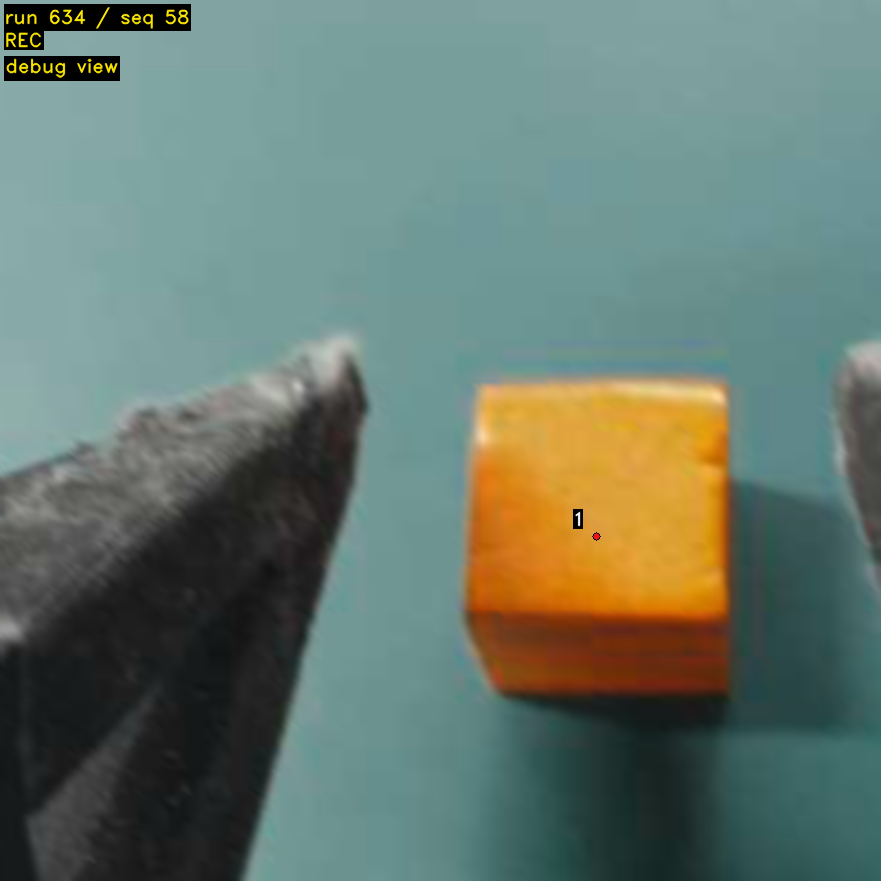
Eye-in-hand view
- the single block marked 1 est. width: 2.3cm
